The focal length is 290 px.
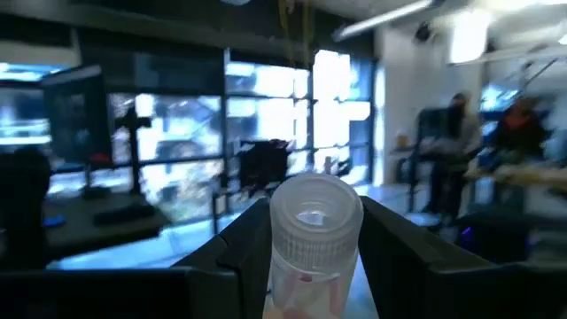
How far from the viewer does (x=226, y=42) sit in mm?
3047

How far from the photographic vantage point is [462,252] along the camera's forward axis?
0.064m

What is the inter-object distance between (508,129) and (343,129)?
1.874 metres

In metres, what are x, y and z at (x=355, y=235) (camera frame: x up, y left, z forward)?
(-0.025, -0.022, 0.095)

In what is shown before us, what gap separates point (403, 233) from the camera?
0.074 meters

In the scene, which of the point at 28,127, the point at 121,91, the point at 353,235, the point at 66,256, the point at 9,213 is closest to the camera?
the point at 353,235

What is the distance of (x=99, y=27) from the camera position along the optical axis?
2513 mm

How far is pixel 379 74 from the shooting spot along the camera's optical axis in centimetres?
396.7

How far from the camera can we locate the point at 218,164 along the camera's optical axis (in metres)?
3.393

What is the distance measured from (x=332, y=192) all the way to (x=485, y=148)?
11.322ft

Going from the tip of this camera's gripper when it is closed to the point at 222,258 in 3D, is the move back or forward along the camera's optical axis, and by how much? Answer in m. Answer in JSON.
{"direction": "back", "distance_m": 0.047}

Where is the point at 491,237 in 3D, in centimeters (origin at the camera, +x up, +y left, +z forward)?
(-63.6, -165.3, 231.5)

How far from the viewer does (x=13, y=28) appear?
2261 millimetres

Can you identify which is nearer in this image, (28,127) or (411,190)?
(28,127)

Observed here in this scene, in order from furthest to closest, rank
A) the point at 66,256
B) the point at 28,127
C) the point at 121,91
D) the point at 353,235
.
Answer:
the point at 121,91, the point at 28,127, the point at 66,256, the point at 353,235

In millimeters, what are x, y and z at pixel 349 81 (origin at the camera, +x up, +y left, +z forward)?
(1078, -842, 3956)

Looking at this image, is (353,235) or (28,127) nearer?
(353,235)

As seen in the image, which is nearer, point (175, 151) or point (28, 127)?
point (28, 127)

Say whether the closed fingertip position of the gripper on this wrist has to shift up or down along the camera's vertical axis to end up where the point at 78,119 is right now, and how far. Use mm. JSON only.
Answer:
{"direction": "up", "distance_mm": 157}

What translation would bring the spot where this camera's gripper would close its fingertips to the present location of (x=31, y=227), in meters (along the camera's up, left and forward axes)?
(-0.104, 0.478, 0.406)

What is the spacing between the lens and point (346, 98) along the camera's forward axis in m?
3.969

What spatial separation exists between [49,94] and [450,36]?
14.799 feet

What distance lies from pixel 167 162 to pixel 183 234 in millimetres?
849

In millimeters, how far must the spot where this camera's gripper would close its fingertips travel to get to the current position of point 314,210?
13

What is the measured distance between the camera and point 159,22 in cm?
272.0

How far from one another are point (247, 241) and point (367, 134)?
4.332m

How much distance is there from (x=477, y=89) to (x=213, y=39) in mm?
3452
